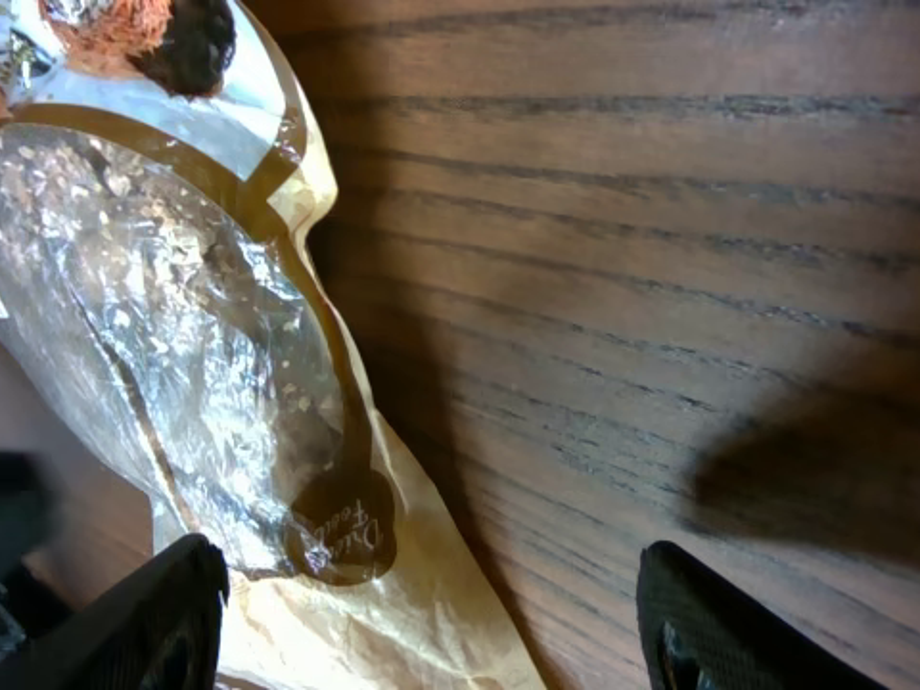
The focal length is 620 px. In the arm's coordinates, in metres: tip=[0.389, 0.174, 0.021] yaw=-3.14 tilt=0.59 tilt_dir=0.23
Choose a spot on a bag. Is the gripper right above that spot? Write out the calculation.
Bag: at (102, 188)
Where the gripper would land: (530, 461)
Gap right in the image ≈ -0.061 m
Gap up in the image ≈ 0.049 m
Image right, in the arm's axes = (cos(yaw), sin(yaw)) = (cos(-3.14), sin(-3.14)) = (-1.000, -0.002)
Image up, in the arm's axes = (-sin(yaw), cos(yaw)) = (0.002, -1.000)
Move = gap right × image right + gap up × image up = -0.061 × (-1.000, -0.002) + 0.049 × (0.002, -1.000) = (0.061, -0.049) m
Goal = tip + move = (0.389, 0.174) + (0.061, -0.049) = (0.450, 0.125) m
Distance to move = √(0.061² + (-0.049)²) = 0.078 m
Lined up (within 0.02 m)? 0.078 ≥ 0.02, so no
